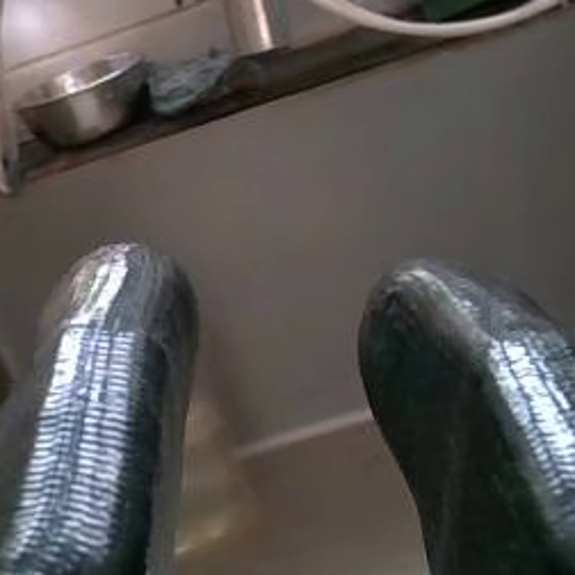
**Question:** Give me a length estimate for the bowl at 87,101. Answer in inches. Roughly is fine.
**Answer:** 3in

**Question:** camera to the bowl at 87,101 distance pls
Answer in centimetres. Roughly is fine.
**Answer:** 51cm

